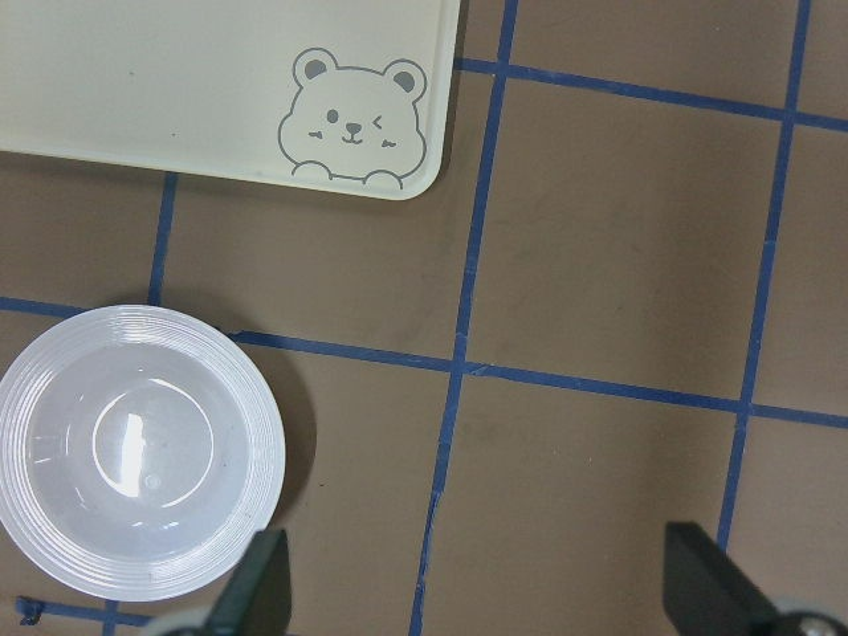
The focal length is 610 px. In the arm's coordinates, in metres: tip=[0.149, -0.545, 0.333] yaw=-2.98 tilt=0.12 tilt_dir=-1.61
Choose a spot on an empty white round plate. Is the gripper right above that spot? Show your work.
Empty white round plate: pixel (27, 452)
Going straight down, the gripper lands at: (433, 402)
Offset right in the picture ≈ -0.310 m
Offset up in the picture ≈ -0.032 m
Picture right, in the arm's axes = (cos(yaw), sin(yaw)) = (cos(-2.98), sin(-2.98)) = (-0.987, -0.161)
Picture up, in the arm's axes = (-sin(yaw), cos(yaw)) = (0.161, -0.987)
Move = offset right × picture right + offset up × picture up = -0.310 × (-0.987, -0.161) + (-0.032) × (0.161, -0.987) = (0.301, 0.081) m
Goal = tip + move = (0.149, -0.545) + (0.301, 0.081) = (0.450, -0.464) m
Length of the move = √(0.301² + 0.081²) = 0.312 m
Lined up (within 0.02 m)? 0.312 ≥ 0.02, so no
